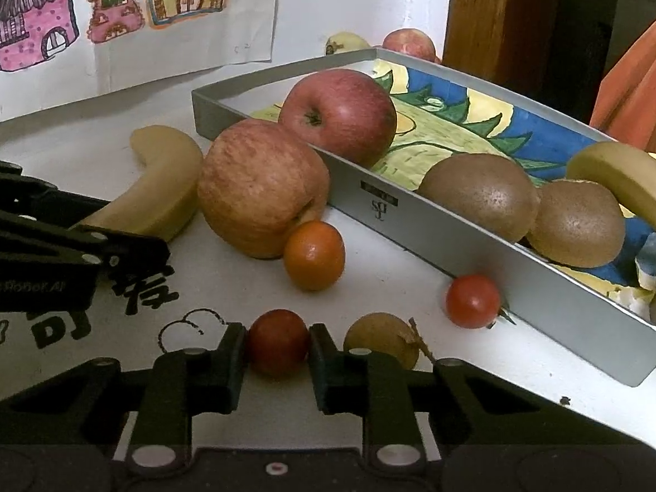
Of the cherry tomato at (x=472, y=298) and the apple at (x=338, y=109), the more compact one in real life is the cherry tomato.
Going from the cherry tomato at (x=472, y=298) to the apple at (x=338, y=109) in camera left/right, up/down and forward/back terms: 5.1 centimeters to the left, 9.8 centimeters up and 5.8 centimeters forward.
Since the banana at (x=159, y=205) won't move, the apple must go to the left in the image to meet it.
Vertical direction in the photo, the banana to the cherry tomato at (x=472, y=298): down.
